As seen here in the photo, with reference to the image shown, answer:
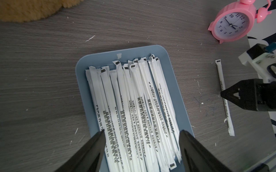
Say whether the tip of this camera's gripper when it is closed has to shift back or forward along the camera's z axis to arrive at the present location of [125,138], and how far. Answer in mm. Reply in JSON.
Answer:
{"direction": "forward", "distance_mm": 96}

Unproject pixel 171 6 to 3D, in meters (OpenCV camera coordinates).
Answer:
(0.107, -0.241, 0.321)

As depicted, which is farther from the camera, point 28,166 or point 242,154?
point 242,154

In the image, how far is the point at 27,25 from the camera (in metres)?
0.17

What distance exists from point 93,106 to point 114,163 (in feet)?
0.35

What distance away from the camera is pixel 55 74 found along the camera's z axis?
0.18m

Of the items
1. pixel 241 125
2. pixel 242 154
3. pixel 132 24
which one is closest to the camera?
pixel 132 24

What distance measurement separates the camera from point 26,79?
6.36 inches

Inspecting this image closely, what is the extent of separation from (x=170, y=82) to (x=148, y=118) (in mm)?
96

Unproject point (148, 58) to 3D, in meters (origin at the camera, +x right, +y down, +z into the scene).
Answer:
(0.022, -0.060, 0.246)

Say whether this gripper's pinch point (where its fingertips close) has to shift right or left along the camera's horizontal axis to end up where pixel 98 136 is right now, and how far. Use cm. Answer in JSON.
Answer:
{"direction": "left", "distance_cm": 3.8}

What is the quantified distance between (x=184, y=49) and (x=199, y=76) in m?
0.09

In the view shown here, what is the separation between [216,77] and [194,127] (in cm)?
19.0

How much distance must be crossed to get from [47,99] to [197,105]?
0.35 m

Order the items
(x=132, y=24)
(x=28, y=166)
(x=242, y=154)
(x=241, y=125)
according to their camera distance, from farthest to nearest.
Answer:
(x=241, y=125), (x=242, y=154), (x=132, y=24), (x=28, y=166)

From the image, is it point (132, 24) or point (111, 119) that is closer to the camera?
point (111, 119)

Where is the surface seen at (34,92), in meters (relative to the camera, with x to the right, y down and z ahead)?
(-0.178, 0.015, 0.162)

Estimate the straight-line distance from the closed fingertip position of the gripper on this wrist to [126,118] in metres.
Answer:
0.10

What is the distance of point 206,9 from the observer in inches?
15.35

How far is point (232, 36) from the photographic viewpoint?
35.2cm

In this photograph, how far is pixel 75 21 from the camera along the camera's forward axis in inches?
8.06

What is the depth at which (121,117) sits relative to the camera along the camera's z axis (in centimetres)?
19.5

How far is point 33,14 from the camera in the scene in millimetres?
160

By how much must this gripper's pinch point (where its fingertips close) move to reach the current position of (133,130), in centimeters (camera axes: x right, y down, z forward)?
(-1.4, 4.0, 10.2)

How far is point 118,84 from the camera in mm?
207

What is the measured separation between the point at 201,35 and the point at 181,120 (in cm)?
30.1

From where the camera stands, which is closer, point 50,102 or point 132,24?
point 50,102
